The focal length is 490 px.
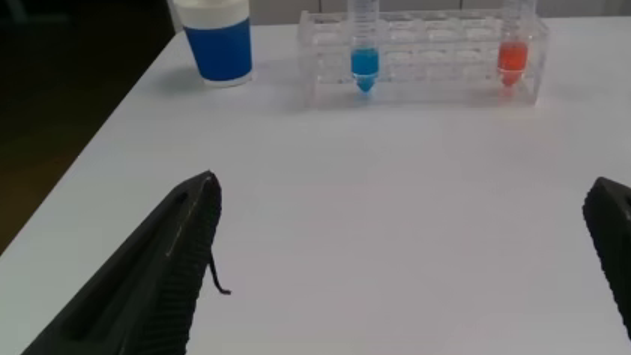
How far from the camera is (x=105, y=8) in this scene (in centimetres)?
319.9

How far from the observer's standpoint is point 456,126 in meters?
0.46

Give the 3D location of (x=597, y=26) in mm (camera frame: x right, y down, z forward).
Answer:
(381, -205, 634)

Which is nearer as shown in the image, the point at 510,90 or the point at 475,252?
the point at 475,252

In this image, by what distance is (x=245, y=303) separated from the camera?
31.0 centimetres

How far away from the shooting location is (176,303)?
0.09 m

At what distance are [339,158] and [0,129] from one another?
84.08 inches

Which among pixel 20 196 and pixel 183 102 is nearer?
pixel 183 102

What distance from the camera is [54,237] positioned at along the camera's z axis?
379 millimetres

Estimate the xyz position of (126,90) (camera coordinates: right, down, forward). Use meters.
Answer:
(-0.850, -0.391, 2.304)

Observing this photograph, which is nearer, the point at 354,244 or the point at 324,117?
the point at 354,244

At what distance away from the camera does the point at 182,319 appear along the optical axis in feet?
0.30

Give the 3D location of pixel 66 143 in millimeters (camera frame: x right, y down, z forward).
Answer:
(-964, -131, 1983)

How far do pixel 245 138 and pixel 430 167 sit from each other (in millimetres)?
177

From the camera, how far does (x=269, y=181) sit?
410mm

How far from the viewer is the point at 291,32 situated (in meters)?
0.68

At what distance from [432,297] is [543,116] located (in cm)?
25.8

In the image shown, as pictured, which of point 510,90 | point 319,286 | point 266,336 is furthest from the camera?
point 510,90

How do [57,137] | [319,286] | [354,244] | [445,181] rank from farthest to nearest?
[57,137] → [445,181] → [354,244] → [319,286]

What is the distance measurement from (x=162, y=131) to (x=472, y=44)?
0.31 meters

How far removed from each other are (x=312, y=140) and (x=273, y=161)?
1.80 inches

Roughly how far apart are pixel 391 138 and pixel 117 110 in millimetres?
292

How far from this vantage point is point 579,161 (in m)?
0.40
